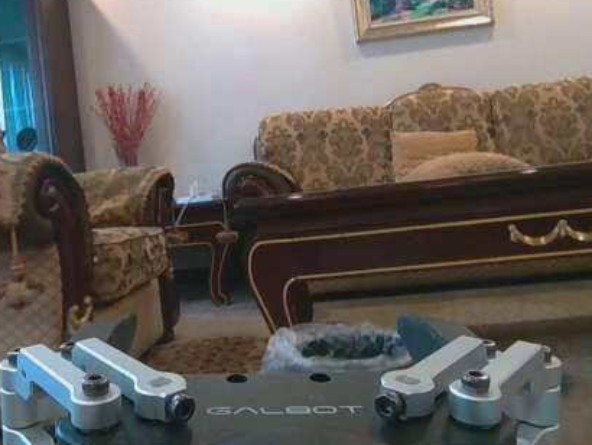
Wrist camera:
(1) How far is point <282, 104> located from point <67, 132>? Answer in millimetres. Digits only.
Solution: 1328
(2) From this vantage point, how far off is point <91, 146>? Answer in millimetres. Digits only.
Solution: 3559
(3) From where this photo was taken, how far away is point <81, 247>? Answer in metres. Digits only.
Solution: 1.362
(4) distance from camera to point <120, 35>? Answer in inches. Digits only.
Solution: 138.1
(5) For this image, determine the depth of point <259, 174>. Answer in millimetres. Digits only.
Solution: 2593
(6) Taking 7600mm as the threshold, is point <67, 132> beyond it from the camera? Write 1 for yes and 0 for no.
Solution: 0
